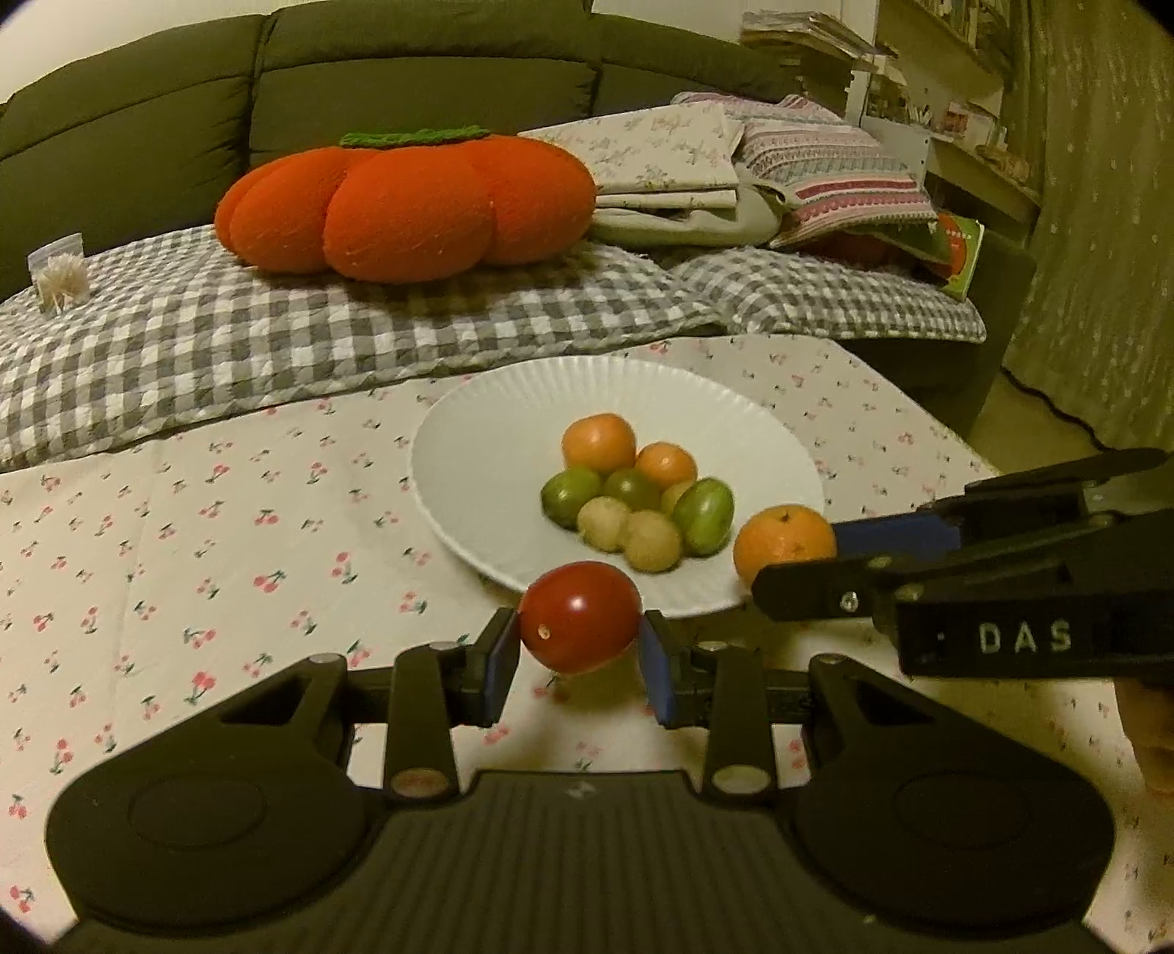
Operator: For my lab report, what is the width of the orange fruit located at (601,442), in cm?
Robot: 3.9 cm
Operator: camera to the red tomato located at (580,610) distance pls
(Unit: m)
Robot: 0.144 m
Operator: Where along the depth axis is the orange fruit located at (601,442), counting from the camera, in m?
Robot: 0.286 m
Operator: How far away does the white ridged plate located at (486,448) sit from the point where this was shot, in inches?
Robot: 11.5 in
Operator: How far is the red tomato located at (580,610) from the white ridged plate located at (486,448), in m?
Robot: 0.167 m
